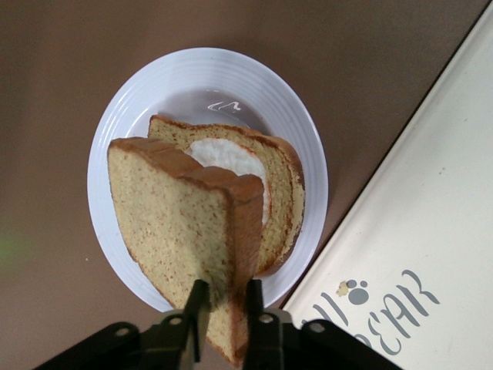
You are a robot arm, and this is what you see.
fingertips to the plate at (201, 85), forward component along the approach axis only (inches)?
3.6 inches
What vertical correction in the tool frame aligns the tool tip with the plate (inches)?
Up: 5.2 inches
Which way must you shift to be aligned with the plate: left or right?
Left
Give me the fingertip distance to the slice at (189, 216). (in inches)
2.1 inches
